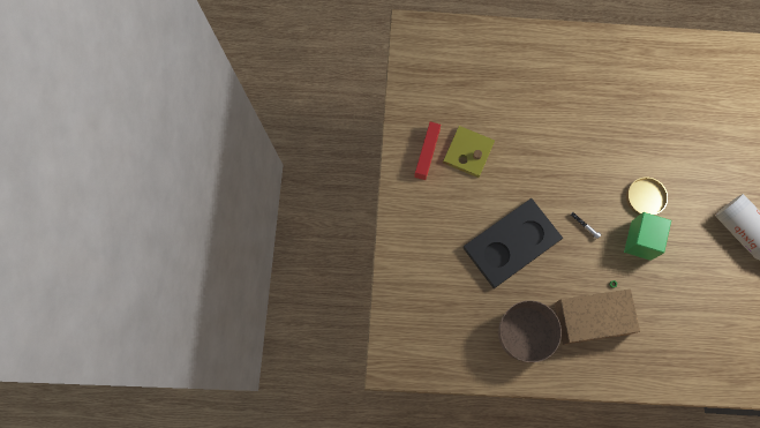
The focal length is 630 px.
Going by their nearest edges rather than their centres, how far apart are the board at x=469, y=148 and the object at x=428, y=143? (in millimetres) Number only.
17
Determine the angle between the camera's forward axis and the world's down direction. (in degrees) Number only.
16
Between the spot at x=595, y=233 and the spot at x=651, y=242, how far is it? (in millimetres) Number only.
79
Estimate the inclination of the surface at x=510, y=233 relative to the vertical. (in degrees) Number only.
90
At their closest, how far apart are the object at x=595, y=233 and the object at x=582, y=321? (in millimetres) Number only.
80
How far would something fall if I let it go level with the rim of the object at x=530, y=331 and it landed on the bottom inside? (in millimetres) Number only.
38
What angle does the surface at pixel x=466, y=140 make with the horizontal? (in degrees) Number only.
0
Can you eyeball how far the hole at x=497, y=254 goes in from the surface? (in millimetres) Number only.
12
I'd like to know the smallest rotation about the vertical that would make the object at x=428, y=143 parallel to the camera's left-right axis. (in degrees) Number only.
74
